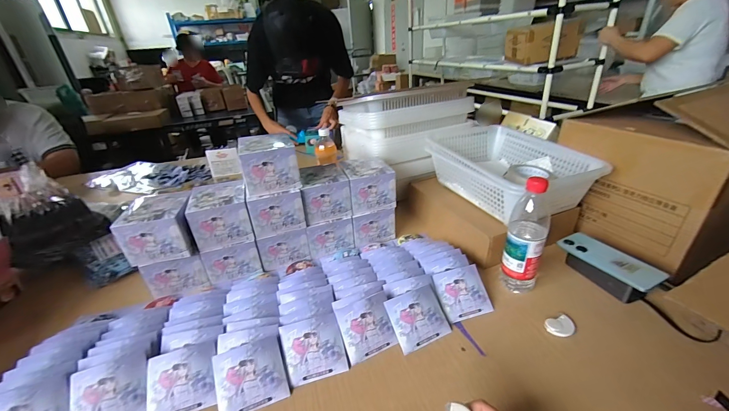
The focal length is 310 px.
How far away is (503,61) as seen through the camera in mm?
1606

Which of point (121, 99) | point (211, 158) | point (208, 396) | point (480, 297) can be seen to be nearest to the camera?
point (208, 396)

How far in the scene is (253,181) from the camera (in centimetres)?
58.6

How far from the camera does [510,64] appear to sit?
153.9 centimetres

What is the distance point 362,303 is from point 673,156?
584 millimetres

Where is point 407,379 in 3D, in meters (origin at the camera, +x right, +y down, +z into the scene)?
(0.063, 0.257, 0.455)

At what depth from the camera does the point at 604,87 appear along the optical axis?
1.65 metres

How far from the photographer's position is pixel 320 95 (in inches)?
61.73

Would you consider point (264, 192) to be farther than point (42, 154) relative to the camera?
No

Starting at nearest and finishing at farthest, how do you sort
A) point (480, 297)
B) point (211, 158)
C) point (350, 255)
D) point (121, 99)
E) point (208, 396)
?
point (208, 396) → point (480, 297) → point (350, 255) → point (211, 158) → point (121, 99)

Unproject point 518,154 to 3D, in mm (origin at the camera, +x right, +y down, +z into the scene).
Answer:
(404, -133, 809)

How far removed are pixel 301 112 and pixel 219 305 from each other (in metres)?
1.28

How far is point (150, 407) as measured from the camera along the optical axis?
1.390 feet

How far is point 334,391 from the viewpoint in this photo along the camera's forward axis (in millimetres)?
444

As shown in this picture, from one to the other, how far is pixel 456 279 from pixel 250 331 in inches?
14.09

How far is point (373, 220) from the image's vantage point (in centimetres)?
71.1

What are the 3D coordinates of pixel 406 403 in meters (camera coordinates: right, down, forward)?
(0.058, 0.273, 0.425)

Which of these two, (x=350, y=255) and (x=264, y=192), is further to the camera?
(x=350, y=255)

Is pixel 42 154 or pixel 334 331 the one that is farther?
pixel 42 154

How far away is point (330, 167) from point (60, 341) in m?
0.55

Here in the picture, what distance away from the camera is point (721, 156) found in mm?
473

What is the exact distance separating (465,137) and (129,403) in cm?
88.6

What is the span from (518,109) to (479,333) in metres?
2.19
